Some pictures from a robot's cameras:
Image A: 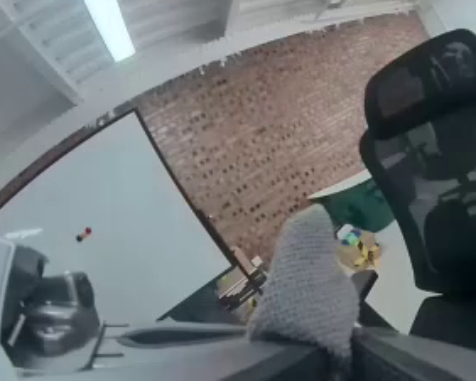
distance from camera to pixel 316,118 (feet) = 9.0
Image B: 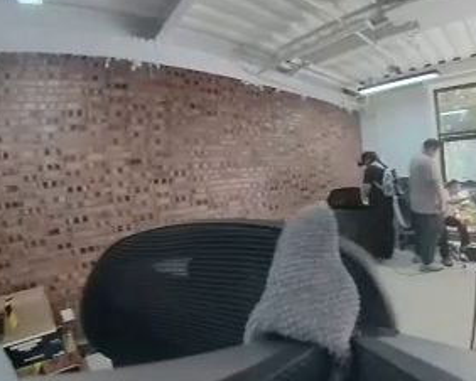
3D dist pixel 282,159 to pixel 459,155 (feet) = 8.5
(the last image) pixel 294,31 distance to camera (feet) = 8.0
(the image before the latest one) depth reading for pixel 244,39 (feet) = 8.9
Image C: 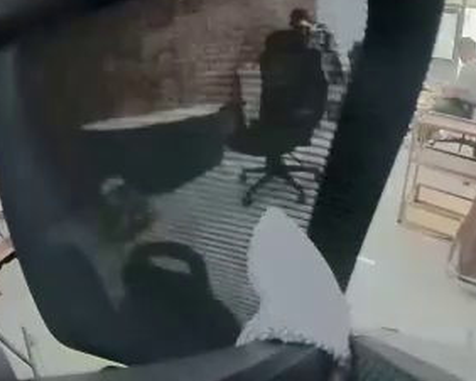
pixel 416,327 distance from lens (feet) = 2.3
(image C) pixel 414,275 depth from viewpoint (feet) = 3.0
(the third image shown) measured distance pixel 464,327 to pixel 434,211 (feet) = 2.5
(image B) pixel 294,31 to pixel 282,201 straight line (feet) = 6.3
